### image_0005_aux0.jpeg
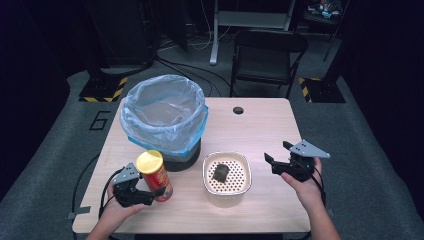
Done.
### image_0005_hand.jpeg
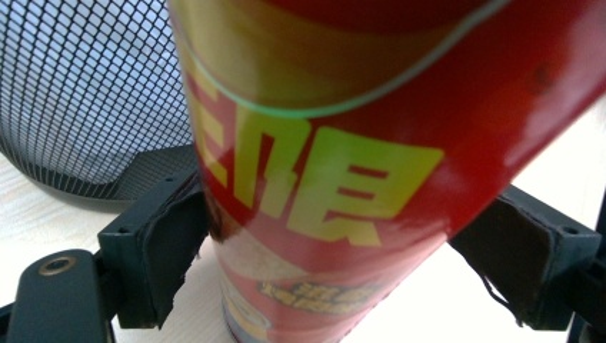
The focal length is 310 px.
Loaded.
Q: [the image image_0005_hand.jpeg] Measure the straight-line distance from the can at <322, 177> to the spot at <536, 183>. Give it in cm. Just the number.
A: 27.6
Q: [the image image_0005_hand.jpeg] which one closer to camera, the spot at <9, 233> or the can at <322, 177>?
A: can at <322, 177>
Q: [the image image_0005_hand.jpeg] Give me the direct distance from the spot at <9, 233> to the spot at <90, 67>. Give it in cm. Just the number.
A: 12.1
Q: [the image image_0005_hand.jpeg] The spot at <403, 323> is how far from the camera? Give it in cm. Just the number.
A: 16.9
